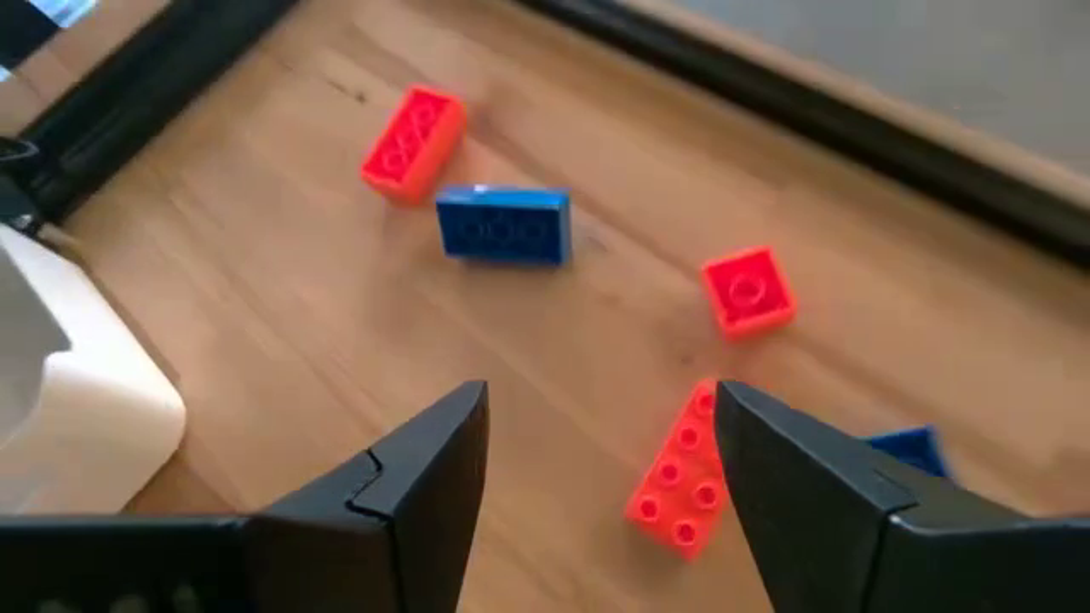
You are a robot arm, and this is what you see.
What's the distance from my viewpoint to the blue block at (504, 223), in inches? approximately 10.7in
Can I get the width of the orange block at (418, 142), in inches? approximately 1.4in
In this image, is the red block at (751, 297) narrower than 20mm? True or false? false
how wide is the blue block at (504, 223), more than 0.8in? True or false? true
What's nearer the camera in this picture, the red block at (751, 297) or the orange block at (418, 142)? the red block
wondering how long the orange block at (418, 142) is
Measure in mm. approximately 68mm
